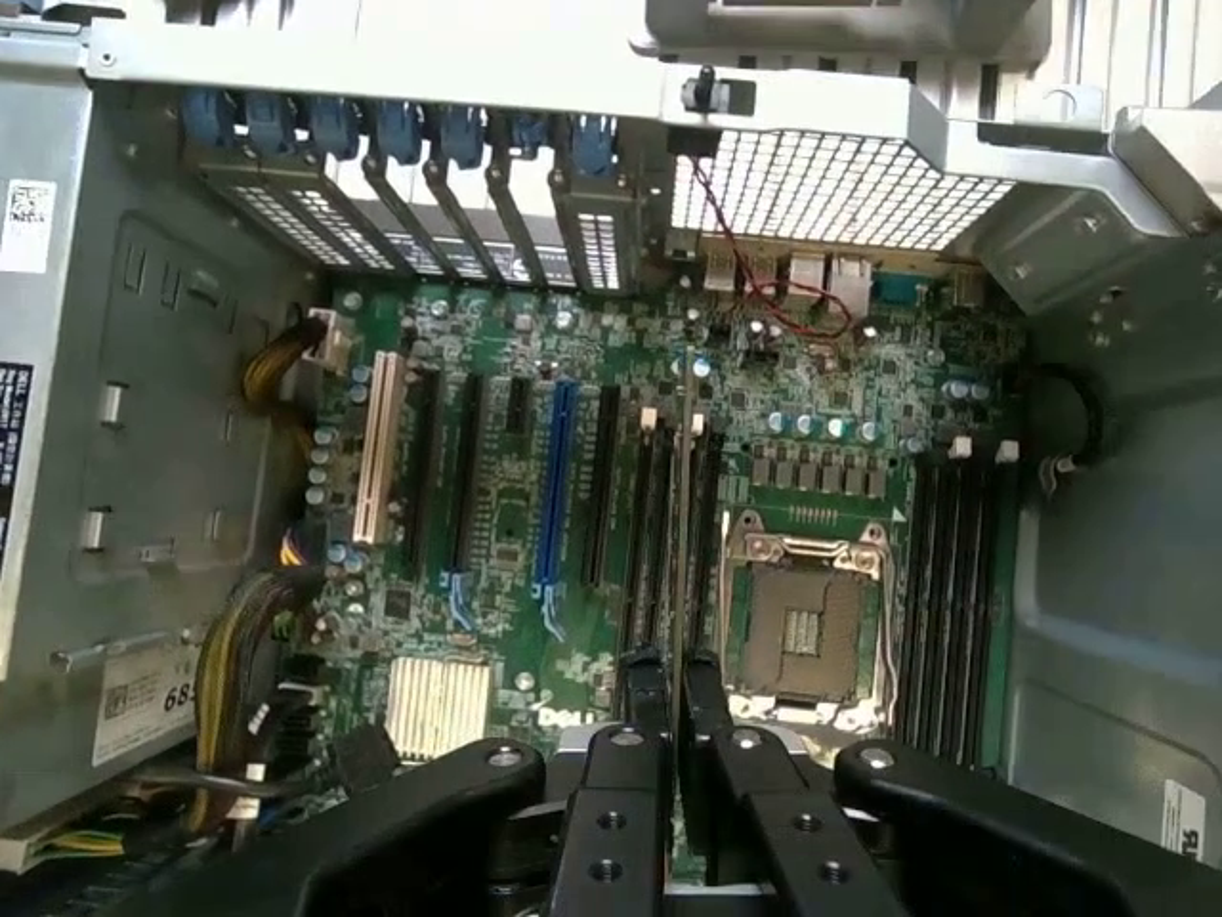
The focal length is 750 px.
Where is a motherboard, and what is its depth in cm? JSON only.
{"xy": [493, 501], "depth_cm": 34.4}
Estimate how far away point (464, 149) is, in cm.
22.9
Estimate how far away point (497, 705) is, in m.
0.337
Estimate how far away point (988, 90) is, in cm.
36.3
